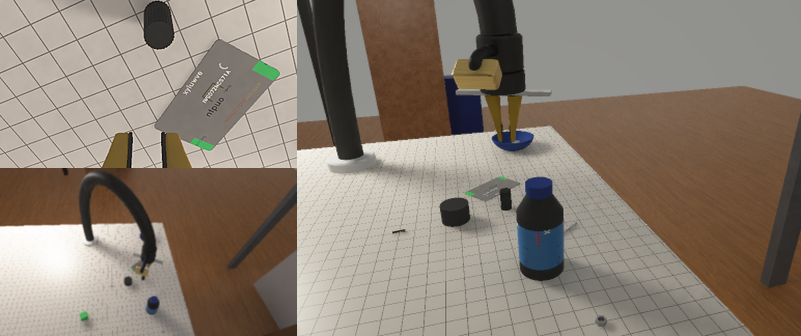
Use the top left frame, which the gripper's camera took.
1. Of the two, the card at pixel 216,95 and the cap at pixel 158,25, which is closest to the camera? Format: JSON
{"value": "cap"}
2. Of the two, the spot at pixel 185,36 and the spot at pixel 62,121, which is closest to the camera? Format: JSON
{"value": "spot at pixel 185,36"}
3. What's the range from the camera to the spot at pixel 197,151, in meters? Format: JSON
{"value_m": 0.285}
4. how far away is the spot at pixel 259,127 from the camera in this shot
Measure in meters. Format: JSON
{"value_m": 0.271}
